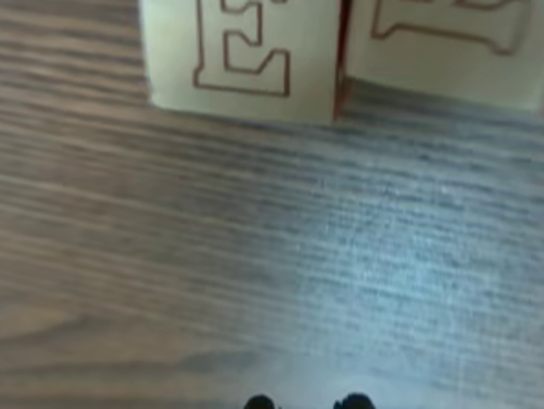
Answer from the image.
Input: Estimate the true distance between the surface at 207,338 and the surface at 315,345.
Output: 3.0 cm
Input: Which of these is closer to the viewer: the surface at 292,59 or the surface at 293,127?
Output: The surface at 292,59
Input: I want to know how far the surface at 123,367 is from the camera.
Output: 17.6 cm
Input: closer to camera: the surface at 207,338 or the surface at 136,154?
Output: The surface at 136,154
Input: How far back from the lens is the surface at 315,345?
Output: 15.3 cm
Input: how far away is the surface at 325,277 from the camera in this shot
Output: 14.2 cm
